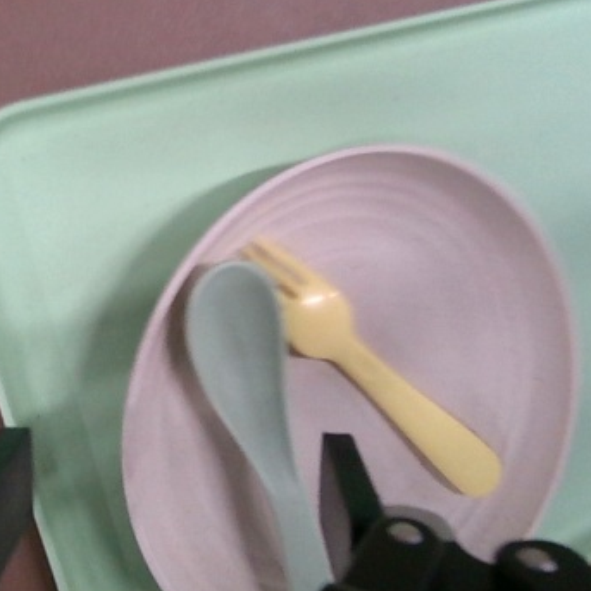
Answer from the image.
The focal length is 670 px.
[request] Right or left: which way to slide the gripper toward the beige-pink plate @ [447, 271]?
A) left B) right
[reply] B
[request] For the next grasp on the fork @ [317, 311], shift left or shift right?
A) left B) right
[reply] B
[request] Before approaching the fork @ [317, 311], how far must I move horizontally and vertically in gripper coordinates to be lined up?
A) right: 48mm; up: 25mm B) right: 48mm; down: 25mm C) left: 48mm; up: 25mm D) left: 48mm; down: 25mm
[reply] A
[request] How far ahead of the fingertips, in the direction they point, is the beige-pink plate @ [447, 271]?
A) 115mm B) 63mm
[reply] A
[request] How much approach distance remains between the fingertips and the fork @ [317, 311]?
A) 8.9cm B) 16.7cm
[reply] A
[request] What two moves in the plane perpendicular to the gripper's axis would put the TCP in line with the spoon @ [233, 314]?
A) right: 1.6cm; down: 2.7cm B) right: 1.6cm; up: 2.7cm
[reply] B
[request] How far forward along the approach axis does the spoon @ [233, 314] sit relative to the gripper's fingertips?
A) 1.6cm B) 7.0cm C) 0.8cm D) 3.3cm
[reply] B
